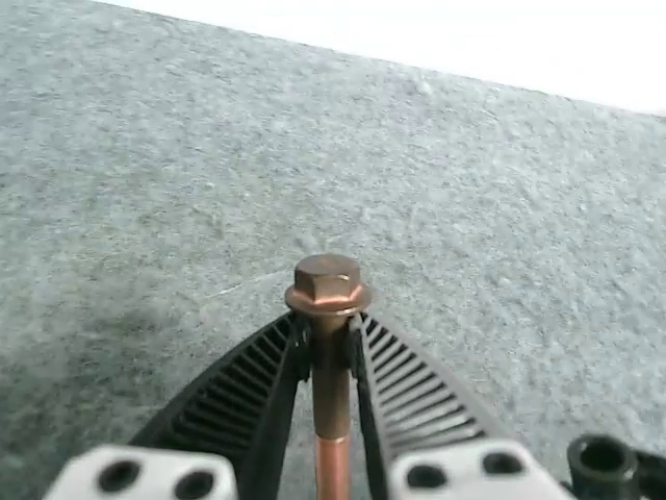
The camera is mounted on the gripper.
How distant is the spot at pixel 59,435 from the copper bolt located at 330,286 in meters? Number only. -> 0.112
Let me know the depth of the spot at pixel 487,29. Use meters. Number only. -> 0.391
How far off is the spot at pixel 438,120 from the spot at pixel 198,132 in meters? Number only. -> 0.198
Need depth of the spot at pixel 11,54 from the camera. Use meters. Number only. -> 0.282
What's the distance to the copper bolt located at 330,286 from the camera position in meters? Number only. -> 0.113
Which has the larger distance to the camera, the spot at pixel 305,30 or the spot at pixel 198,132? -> spot at pixel 305,30
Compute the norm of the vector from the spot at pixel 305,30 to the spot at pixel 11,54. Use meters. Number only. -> 0.205
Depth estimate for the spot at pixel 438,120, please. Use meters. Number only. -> 0.382
